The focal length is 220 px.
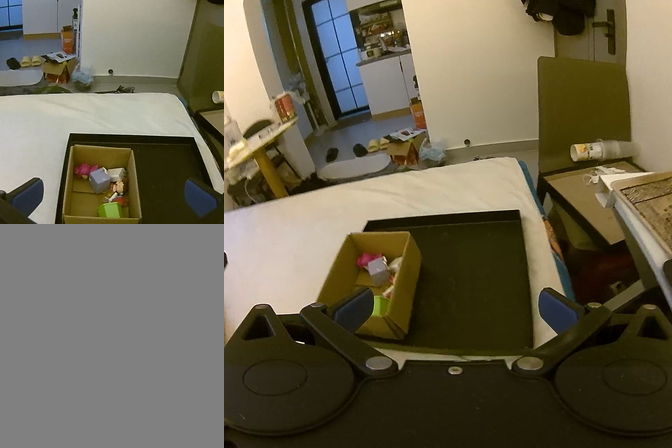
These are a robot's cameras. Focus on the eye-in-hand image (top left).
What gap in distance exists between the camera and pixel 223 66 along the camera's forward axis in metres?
0.95

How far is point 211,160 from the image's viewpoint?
2.081 feet

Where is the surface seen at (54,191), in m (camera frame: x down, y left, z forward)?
(0.203, 0.149, 0.520)

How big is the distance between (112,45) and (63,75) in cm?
46.2

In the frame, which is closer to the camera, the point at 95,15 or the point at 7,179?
the point at 7,179

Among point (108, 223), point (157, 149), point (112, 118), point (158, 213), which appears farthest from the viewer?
point (112, 118)

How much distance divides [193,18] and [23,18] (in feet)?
6.80

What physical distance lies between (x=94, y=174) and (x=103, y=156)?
5.1 centimetres

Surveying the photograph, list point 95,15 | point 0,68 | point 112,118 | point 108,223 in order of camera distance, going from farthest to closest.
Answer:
point 0,68
point 95,15
point 112,118
point 108,223

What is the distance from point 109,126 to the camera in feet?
2.46

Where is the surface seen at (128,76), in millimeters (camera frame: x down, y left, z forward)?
(-314, -144, 1906)

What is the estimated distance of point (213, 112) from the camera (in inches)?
35.37

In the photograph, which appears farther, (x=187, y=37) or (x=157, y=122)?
(x=187, y=37)

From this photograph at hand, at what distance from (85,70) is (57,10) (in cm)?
129.9

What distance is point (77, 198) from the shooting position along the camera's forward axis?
0.50 m

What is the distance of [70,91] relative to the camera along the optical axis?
168.5cm

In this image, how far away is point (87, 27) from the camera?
1.61m

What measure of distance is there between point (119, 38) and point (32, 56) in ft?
3.44

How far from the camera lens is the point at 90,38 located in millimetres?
1664

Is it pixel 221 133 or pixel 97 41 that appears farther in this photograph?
pixel 97 41

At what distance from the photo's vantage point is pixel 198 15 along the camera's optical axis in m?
1.55

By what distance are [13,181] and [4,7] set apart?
10.389 ft

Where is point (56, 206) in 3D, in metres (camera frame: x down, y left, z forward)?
(0.221, 0.132, 0.466)
